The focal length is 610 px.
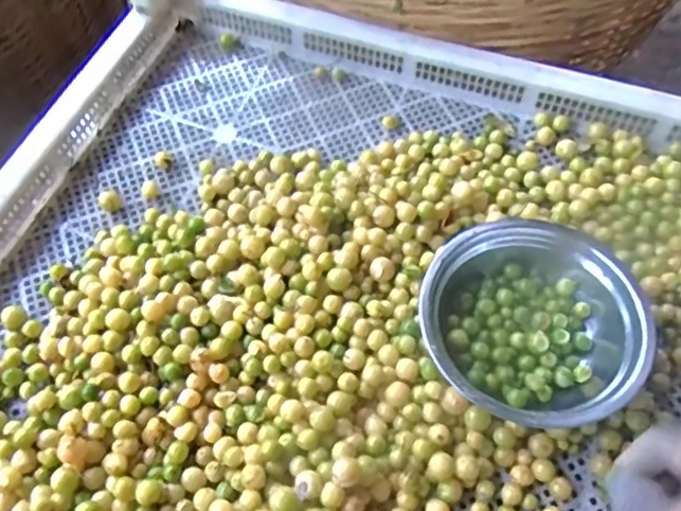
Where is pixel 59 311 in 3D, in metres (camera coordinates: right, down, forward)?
(-0.224, 0.044, 0.486)

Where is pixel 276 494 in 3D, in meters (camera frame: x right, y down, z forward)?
(-0.040, 0.150, 0.384)

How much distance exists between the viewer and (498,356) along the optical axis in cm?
42.7

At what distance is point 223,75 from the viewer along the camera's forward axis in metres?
0.63

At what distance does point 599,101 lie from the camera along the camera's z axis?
55.9 centimetres

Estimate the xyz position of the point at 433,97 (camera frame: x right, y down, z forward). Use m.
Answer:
(0.092, -0.157, 0.605)

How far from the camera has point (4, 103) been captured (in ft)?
2.43

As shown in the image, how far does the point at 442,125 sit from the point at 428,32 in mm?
94

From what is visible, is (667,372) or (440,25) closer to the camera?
(667,372)

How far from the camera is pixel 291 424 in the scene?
42.1 centimetres

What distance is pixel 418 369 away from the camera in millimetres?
442

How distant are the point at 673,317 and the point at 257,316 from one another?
1.032 ft

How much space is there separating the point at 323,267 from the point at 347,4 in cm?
28.1

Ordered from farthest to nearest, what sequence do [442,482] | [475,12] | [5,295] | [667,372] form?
[475,12]
[5,295]
[667,372]
[442,482]

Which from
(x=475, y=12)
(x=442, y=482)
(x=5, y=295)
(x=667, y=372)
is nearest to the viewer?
(x=442, y=482)

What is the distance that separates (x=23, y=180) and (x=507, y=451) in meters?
0.44

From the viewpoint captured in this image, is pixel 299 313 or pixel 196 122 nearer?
pixel 299 313

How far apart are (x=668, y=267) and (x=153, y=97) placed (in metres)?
0.49

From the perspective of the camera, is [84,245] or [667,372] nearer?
[667,372]

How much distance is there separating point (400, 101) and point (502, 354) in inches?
11.33

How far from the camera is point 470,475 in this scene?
0.41 metres

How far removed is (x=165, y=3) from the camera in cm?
64.1

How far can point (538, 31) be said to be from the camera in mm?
592
